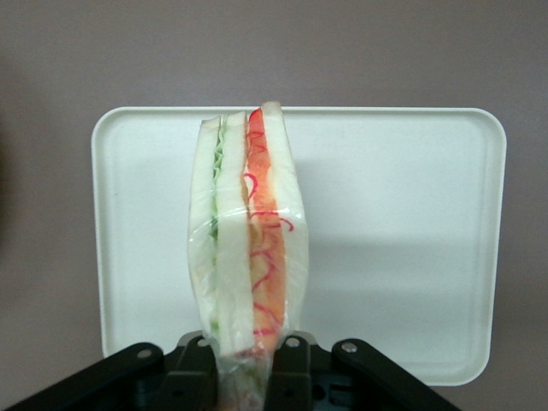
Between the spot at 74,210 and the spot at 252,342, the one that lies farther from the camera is the spot at 74,210.
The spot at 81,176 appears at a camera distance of 0.322 m.
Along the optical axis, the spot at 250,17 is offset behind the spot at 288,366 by 0.202 m.
